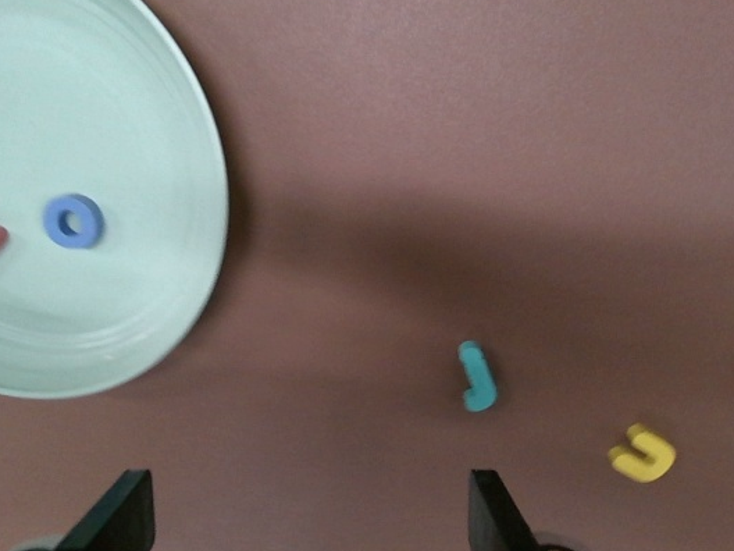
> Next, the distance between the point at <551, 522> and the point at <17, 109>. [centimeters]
Straight line: 32.4 centimeters.
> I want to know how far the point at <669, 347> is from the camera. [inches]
Maybe 9.9 inches.
